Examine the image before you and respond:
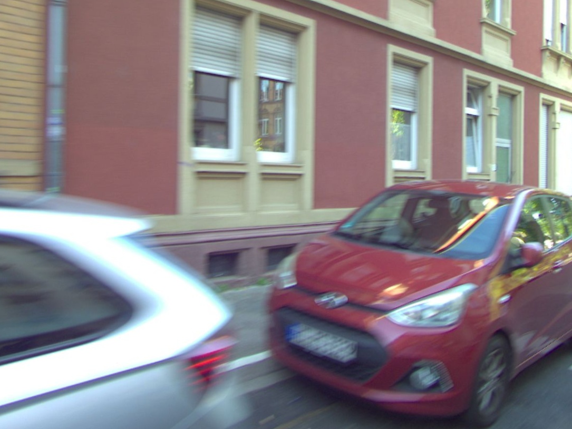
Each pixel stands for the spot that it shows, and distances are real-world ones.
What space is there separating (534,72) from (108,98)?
11526mm

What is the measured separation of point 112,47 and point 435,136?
6.93 meters

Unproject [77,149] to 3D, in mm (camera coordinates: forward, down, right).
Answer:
(5280, -654, -2188)

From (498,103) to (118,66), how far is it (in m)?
9.55

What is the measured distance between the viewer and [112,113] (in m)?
5.53

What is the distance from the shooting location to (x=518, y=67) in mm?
12696

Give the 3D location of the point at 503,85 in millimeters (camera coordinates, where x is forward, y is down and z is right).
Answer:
(12623, -2928, 5064)

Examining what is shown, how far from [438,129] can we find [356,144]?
2678 mm

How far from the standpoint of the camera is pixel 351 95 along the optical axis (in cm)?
849

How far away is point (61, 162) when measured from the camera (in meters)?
5.18

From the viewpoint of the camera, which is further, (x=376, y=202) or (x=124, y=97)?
(x=124, y=97)

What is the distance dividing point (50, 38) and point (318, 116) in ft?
13.6

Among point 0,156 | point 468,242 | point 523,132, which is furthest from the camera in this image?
point 523,132

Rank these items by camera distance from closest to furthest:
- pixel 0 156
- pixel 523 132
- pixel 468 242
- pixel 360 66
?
1. pixel 0 156
2. pixel 468 242
3. pixel 360 66
4. pixel 523 132

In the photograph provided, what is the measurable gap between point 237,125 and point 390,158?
132 inches

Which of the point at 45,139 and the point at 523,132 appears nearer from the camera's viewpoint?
the point at 45,139

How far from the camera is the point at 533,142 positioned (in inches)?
547

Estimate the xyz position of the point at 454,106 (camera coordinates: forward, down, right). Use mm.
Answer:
(10931, -2131, 3417)

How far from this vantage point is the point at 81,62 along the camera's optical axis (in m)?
5.23

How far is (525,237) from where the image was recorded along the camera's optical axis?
4.58 m

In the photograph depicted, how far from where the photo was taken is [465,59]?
36.8 feet

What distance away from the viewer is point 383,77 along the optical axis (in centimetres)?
913

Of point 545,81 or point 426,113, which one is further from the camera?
point 545,81
